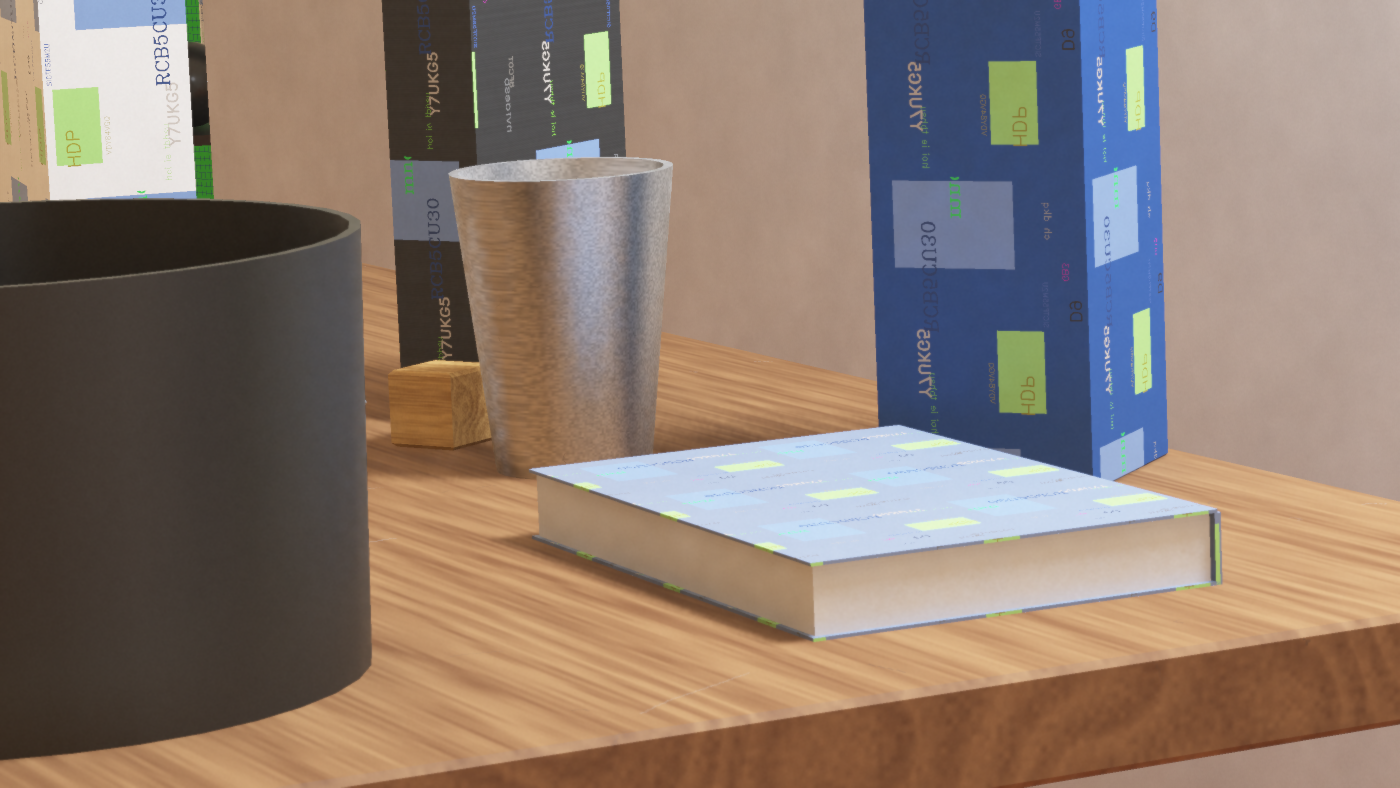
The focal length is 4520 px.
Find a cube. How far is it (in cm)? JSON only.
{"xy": [438, 406], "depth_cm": 152.1}
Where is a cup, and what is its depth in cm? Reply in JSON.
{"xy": [566, 303], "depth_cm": 144.0}
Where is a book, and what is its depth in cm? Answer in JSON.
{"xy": [875, 530], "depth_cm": 122.8}
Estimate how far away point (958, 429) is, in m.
1.408
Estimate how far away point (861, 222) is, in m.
2.218
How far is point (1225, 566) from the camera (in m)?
1.268
